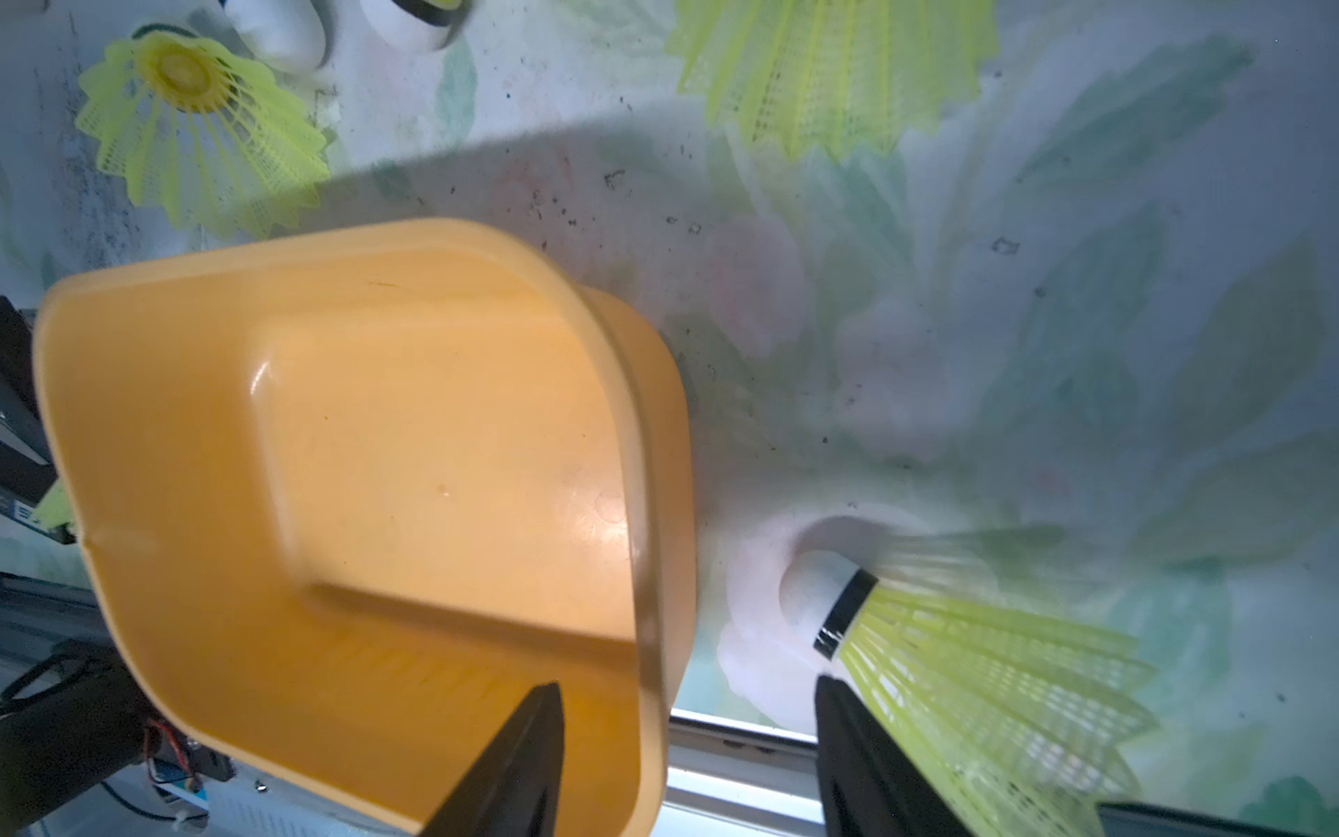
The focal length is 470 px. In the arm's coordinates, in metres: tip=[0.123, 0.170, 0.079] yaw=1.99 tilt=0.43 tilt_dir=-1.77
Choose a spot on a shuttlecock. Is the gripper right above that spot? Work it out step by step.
Shuttlecock: at (997, 692)
Going straight down, the gripper lands at: (750, 543)
Gap right in the picture ≈ 0.077 m
Gap up in the picture ≈ -0.033 m
Picture right, in the arm's axes = (cos(yaw), sin(yaw)) = (cos(1.99), sin(1.99)) = (-0.407, 0.913)
Picture up, in the arm's axes = (-sin(yaw), cos(yaw)) = (-0.913, -0.407)
Move = gap right × picture right + gap up × picture up = 0.077 × (-0.407, 0.913) + (-0.033) × (-0.913, -0.407) = (-0.001, 0.084) m
Goal = tip + move = (0.123, 0.170) + (-0.001, 0.084) = (0.122, 0.254) m
Distance to move = √((-0.001)² + 0.084²) = 0.084 m
Lined up (within 0.02 m)? 0.084 ≥ 0.02, so no
